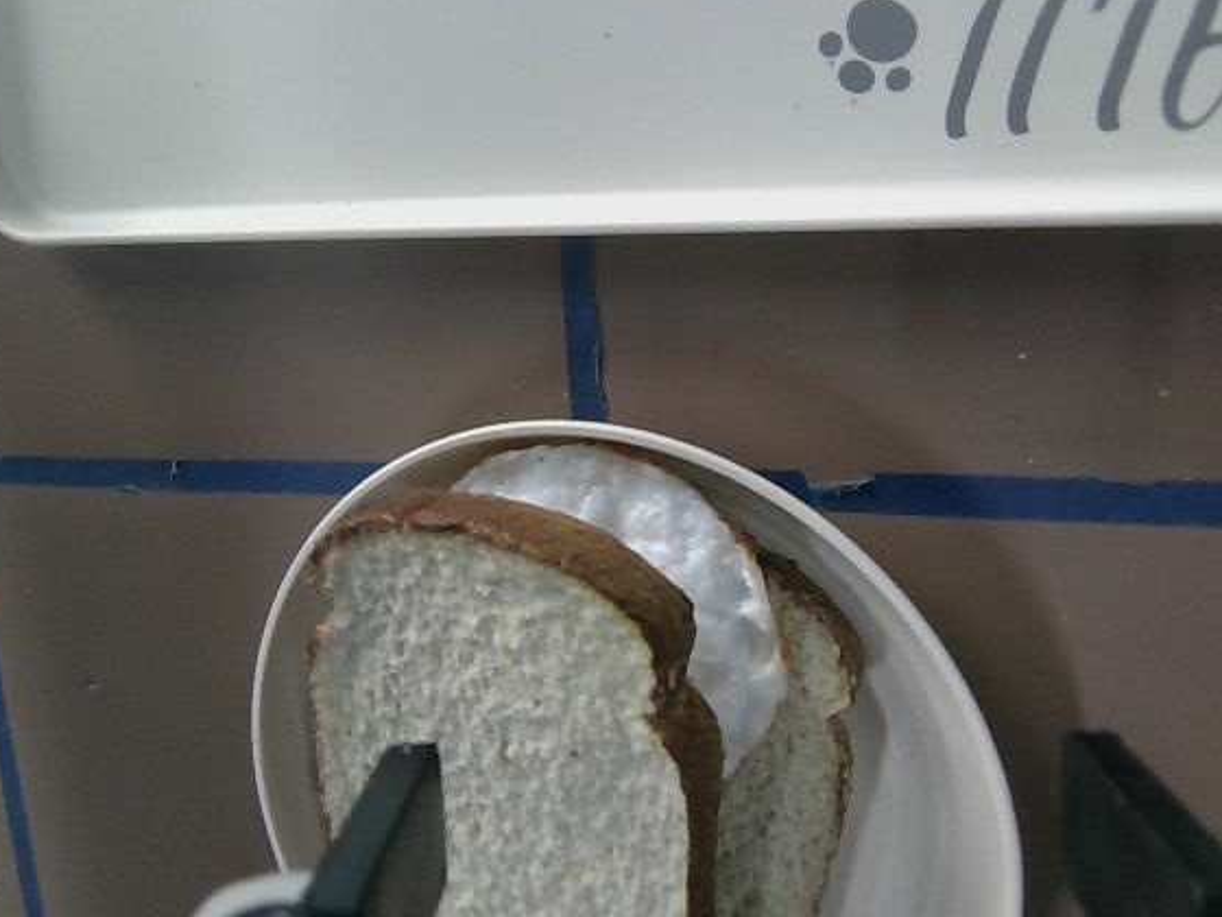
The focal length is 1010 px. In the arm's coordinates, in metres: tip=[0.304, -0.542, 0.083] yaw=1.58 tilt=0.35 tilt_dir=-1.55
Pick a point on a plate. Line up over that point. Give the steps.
Plate: at (930, 846)
Where the gripper would land: (832, 619)
Gap right in the picture: about 0.020 m
Gap up in the picture: about -0.055 m
Picture right, in the arm's axes = (cos(yaw), sin(yaw)) = (cos(1.58), sin(1.58)) = (-0.009, 1.000)
Picture up, in the arm's axes = (-sin(yaw), cos(yaw)) = (-1.000, -0.009)
Move = gap right * picture right + gap up * picture up = 0.020 * (-0.009, 1.000) + (-0.055) * (-1.000, -0.009) = (0.055, 0.020) m
Goal = tip + move = (0.304, -0.542) + (0.055, 0.020) = (0.359, -0.522) m
Distance to move = sqrt(0.055^2 + 0.020^2) = 0.059 m
Lined up before moving (within 0.02 m)? 0.059 >= 0.02, so no
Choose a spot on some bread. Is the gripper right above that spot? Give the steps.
Bread: at (498, 632)
Where the gripper would land: (832, 619)
Gap right in the picture: about -0.066 m
Gap up in the picture: about 0.001 m
Picture right, in the arm's axes = (cos(yaw), sin(yaw)) = (cos(1.58), sin(1.58)) = (-0.009, 1.000)
Picture up, in the arm's axes = (-sin(yaw), cos(yaw)) = (-1.000, -0.009)
Move = gap right * picture right + gap up * picture up = -0.066 * (-0.009, 1.000) + 0.001 * (-1.000, -0.009) = (0.000, -0.066) m
Goal = tip + move = (0.304, -0.542) + (0.000, -0.066) = (0.304, -0.608) m
Distance to move = sqrt(0.000^2 + (-0.066)^2) = 0.066 m
Lined up (within 0.02 m)? 0.066 >= 0.02, so no
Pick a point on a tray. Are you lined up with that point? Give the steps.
Tray: at (217, 53)
Where the gripper would land: (832, 619)
Gap right in the picture: about -0.168 m
Gap up in the picture: about 0.139 m
Picture right, in the arm's axes = (cos(yaw), sin(yaw)) = (cos(1.58), sin(1.58)) = (-0.009, 1.000)
Picture up, in the arm's axes = (-sin(yaw), cos(yaw)) = (-1.000, -0.009)
Move = gap right * picture right + gap up * picture up = -0.168 * (-0.009, 1.000) + 0.139 * (-1.000, -0.009) = (-0.137, -0.169) m
Goal = tip + move = (0.304, -0.542) + (-0.137, -0.169) = (0.167, -0.711) m
Distance to move = sqrt((-0.137)^2 + (-0.169)^2) = 0.218 m
Lined up (within 0.02 m)? 0.218 >= 0.02, so no
